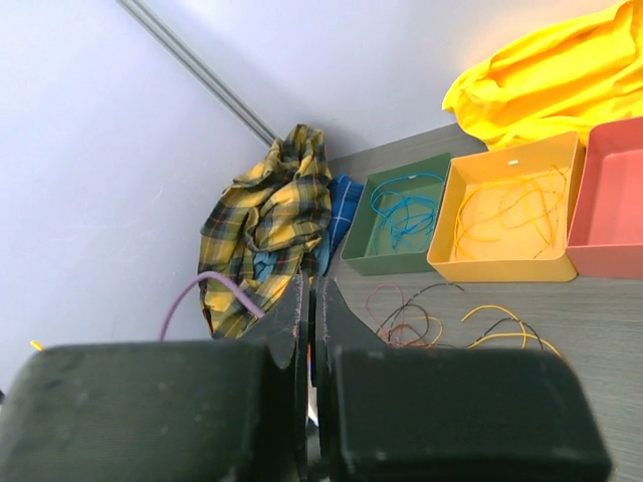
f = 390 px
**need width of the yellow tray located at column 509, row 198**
About 7.3 inches across.

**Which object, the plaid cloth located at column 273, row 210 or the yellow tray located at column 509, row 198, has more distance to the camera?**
The plaid cloth, it's more distant.

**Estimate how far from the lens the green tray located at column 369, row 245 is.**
29.8 inches from the camera.

